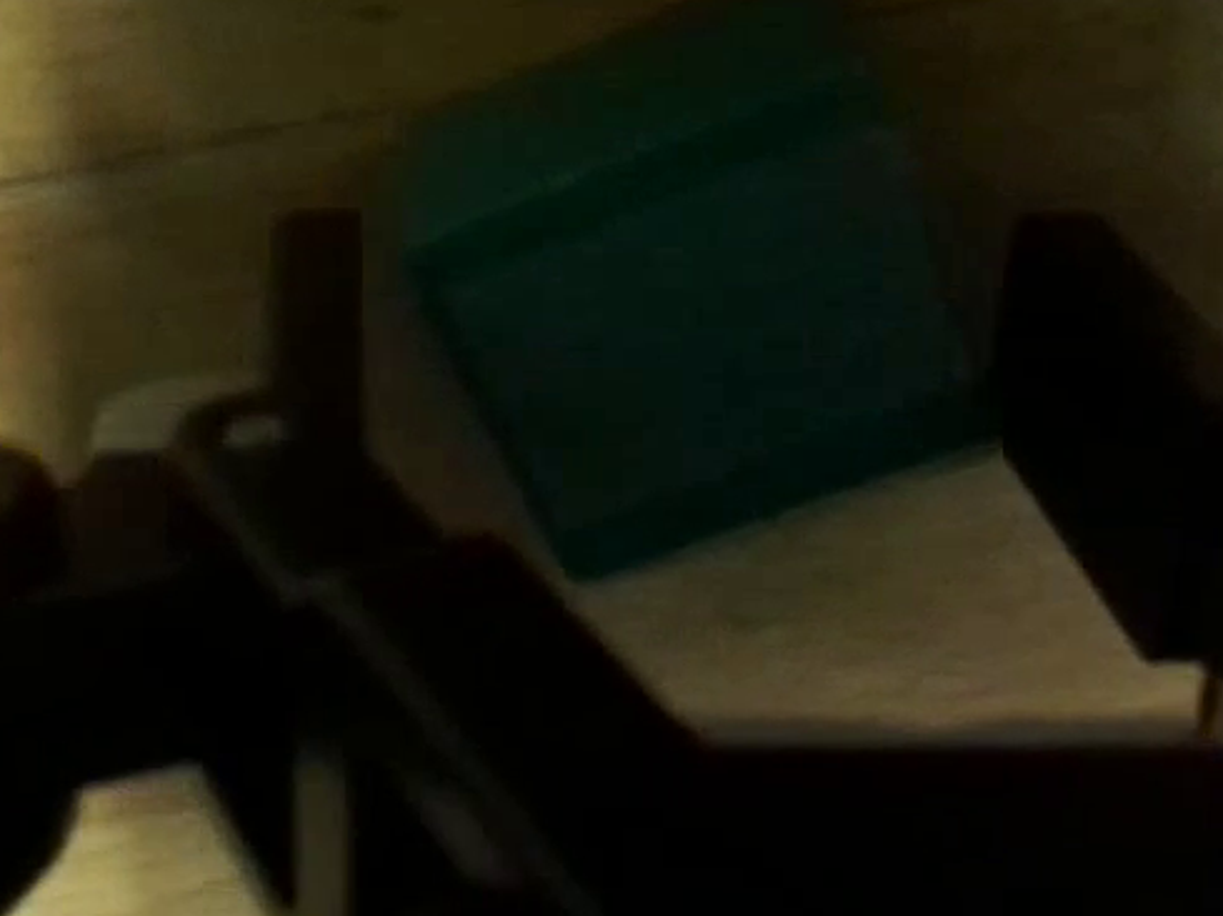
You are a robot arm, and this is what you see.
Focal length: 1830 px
Would the green block seen at (669, 236) make it through a 7 centimeters-wide passage? Write 1 for yes and 0 for no.
1
